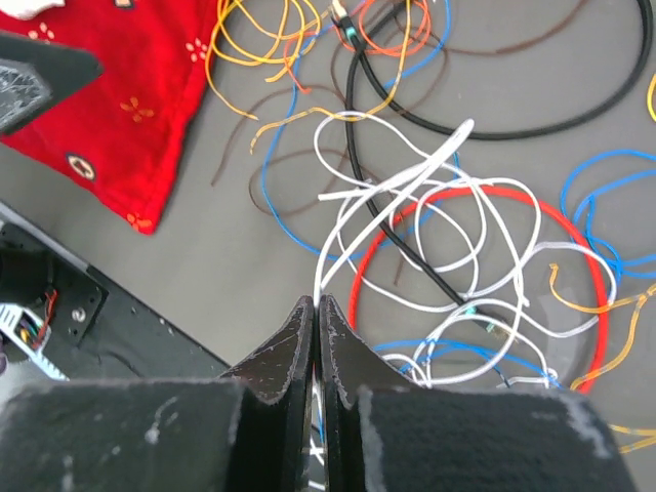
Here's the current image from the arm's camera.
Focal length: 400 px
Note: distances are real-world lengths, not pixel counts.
Question: Any idea how far pixel (306, 291) is from pixel (161, 361)?
Answer: about 0.171 m

Question: Distance of pixel (10, 219) relative to pixel (139, 457)?
Answer: about 0.630 m

Question: Quick sanity check: pixel (380, 334) more than 0.47 m out from the camera? Answer yes or no.
Answer: no

Question: Depth of pixel (306, 291) from the viewer?
Answer: about 0.371 m

Question: Give an estimate of the distance between pixel (648, 357) and pixel (380, 334).
Answer: about 0.192 m

Question: What's the range from the camera to pixel (198, 158)?
Answer: about 0.437 m

Question: is pixel (648, 357) further away than 0.5 m from cam
Answer yes or no.
Answer: no

Question: distance camera pixel (161, 361)
Answer: about 0.407 m

